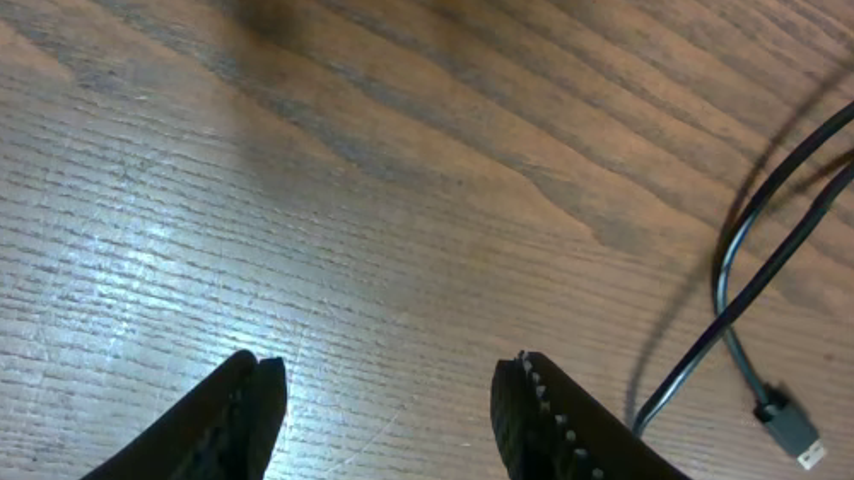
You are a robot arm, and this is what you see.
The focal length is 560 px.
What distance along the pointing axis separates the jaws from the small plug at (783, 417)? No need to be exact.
That'd be 9 cm.
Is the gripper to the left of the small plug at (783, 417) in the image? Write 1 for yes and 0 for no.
1
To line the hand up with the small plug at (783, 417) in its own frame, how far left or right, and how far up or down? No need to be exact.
You'd move 16 cm to the right and 11 cm down.
